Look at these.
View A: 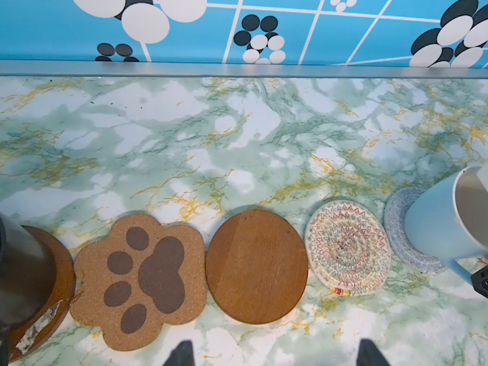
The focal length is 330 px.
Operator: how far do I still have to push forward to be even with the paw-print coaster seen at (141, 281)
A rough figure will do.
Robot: 18 centimetres.
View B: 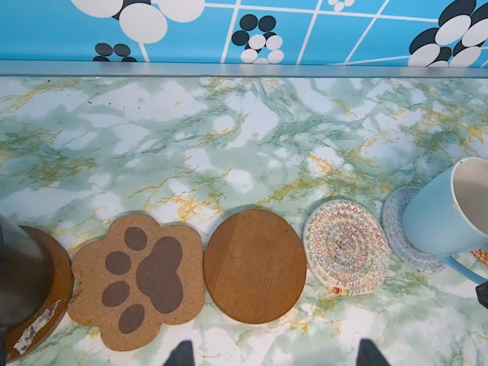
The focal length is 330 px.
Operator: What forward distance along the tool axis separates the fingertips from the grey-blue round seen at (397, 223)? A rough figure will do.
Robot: 27 centimetres.
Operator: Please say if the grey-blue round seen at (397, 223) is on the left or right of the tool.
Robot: Right.
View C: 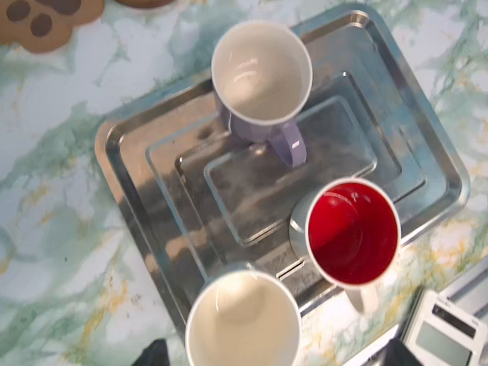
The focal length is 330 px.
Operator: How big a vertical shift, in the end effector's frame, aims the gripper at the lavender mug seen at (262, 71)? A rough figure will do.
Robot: 2 centimetres up.
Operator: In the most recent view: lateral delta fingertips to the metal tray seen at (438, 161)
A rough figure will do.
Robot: 20 centimetres right.
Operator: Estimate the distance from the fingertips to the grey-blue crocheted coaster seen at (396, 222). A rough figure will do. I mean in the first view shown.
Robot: 35 centimetres.
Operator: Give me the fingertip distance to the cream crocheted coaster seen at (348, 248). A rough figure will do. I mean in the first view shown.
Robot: 30 centimetres.
